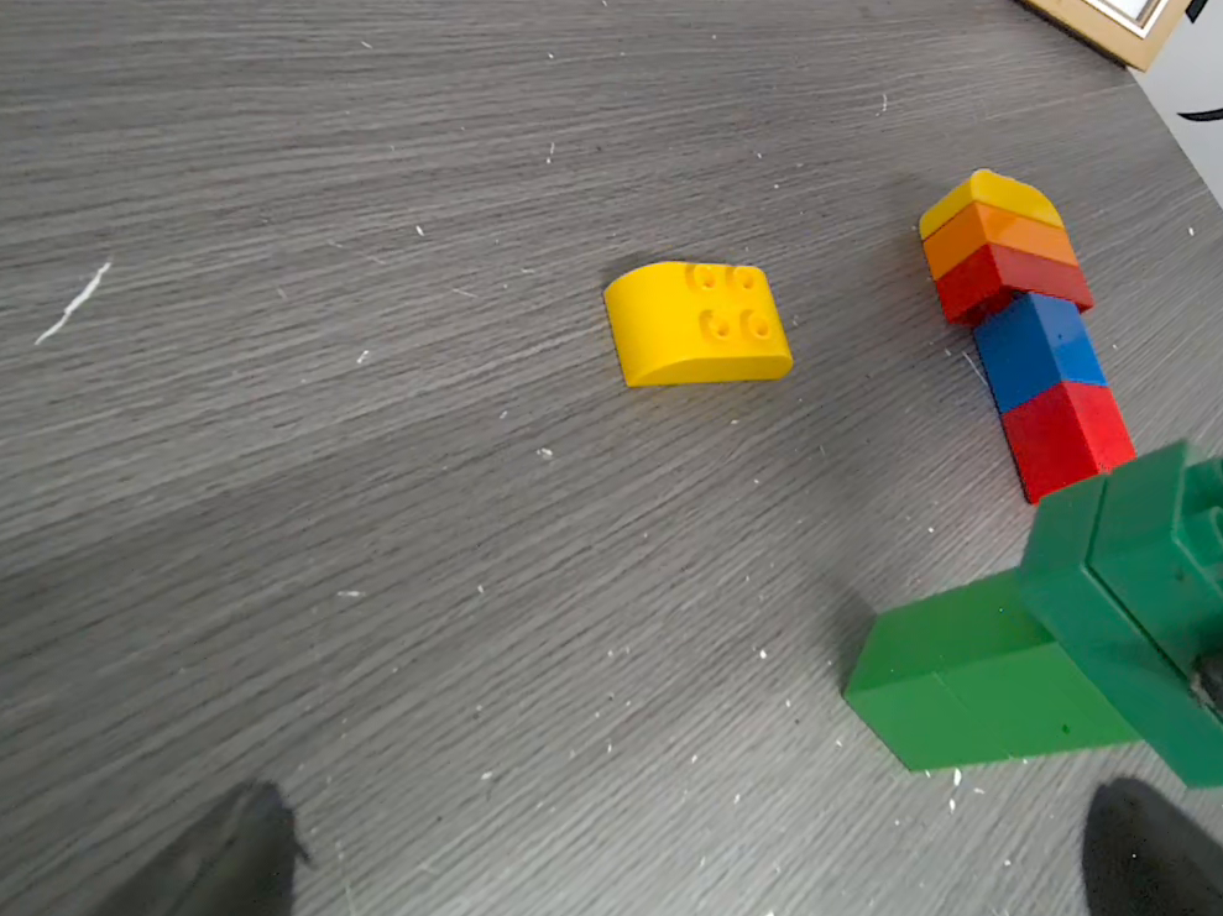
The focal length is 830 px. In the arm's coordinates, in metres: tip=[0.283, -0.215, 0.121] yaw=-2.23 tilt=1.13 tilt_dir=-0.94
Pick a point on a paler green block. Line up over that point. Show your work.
Paler green block: at (962, 689)
Where the gripper would land: (419, 887)
Offset right in the image ≈ 0.122 m
Offset up in the image ≈ 0.042 m
Image right, in the arm's axes = (cos(yaw), sin(yaw)) = (cos(-2.23), sin(-2.23)) = (-0.612, -0.790)
Image up, in the arm's axes = (-sin(yaw), cos(yaw)) = (0.790, -0.612)
Move = offset right * image right + offset up * image up = 0.122 * (-0.612, -0.790) + 0.042 * (0.790, -0.612) = (-0.041, -0.122) m
Goal = tip + move = (0.283, -0.215) + (-0.041, -0.122) = (0.242, -0.337) m
Length of the move = sqrt((-0.041)^2 + (-0.122)^2) = 0.129 m
Lined up to begin with (within 0.02 m)? 0.129 >= 0.02, so no
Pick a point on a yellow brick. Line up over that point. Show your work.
Yellow brick: at (698, 328)
Where the gripper would land: (419, 887)
Offset right in the image ≈ 0.055 m
Offset up in the image ≈ 0.138 m
Image right, in the arm's axes = (cos(yaw), sin(yaw)) = (cos(-2.23), sin(-2.23)) = (-0.612, -0.790)
Image up, in the arm's axes = (-sin(yaw), cos(yaw)) = (0.790, -0.612)
Move = offset right * image right + offset up * image up = 0.055 * (-0.612, -0.790) + 0.138 * (0.790, -0.612) = (0.075, -0.128) m
Goal = tip + move = (0.283, -0.215) + (0.075, -0.128) = (0.358, -0.343) m
Length of the move = sqrt(0.075^2 + (-0.128)^2) = 0.148 m
Lined up to begin with (within 0.02 m)? 0.148 >= 0.02, so no
